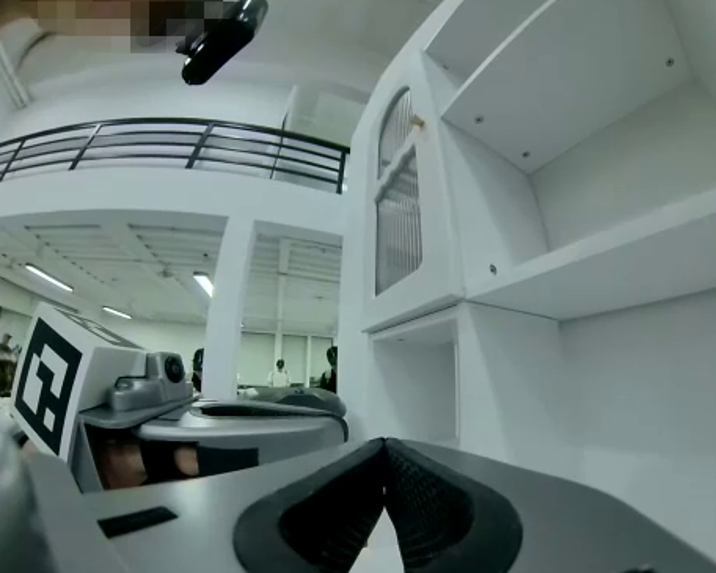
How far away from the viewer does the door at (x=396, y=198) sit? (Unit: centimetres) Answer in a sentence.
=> The estimated depth of the door at (x=396, y=198) from the camera is 47.5 cm.
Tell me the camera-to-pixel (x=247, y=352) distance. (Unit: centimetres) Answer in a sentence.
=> The camera is separated from pixel (x=247, y=352) by 464.1 cm.
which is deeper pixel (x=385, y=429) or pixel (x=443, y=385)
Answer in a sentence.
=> When pixel (x=385, y=429) and pixel (x=443, y=385) are compared by camera distance, the farther is pixel (x=443, y=385).
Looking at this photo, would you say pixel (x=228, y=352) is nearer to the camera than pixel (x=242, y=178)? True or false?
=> True.
